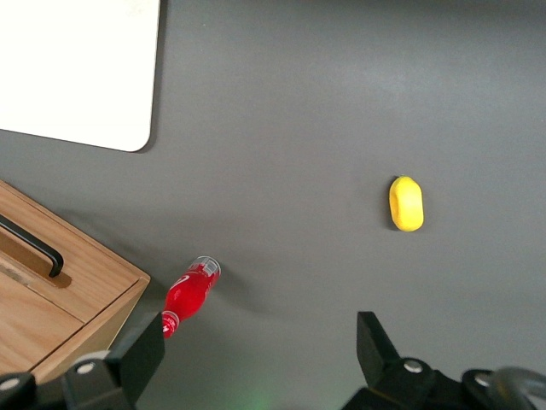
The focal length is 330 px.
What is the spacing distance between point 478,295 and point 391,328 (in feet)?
0.513

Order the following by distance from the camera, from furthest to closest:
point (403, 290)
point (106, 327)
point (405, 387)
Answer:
1. point (403, 290)
2. point (106, 327)
3. point (405, 387)

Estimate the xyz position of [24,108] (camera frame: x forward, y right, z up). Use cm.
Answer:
(53.7, -41.7, 16.0)

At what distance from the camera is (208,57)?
0.500 metres

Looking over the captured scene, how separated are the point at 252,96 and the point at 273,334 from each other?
416 mm

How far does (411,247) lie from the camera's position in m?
0.545

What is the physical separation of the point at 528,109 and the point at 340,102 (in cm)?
27.8

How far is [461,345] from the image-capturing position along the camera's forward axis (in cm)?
58.0

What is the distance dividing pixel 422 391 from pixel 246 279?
1.675ft

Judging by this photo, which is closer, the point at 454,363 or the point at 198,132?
the point at 198,132

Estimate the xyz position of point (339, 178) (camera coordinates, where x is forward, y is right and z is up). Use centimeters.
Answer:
(52.7, 10.1, 4.2)

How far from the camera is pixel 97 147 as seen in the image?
54.5cm

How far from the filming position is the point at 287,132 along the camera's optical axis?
51.7 cm

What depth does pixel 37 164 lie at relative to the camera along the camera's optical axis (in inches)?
22.05

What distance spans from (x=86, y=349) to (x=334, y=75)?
520 mm

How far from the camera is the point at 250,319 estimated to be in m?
0.598

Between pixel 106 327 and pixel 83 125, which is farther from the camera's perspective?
pixel 83 125

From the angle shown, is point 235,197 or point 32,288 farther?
point 235,197

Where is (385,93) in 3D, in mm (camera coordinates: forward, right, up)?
(494, 163, 169)

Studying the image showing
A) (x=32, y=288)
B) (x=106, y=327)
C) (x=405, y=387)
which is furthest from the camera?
(x=106, y=327)

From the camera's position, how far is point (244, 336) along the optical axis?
606mm

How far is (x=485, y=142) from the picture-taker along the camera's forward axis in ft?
1.638

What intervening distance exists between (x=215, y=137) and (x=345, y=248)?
0.929 feet
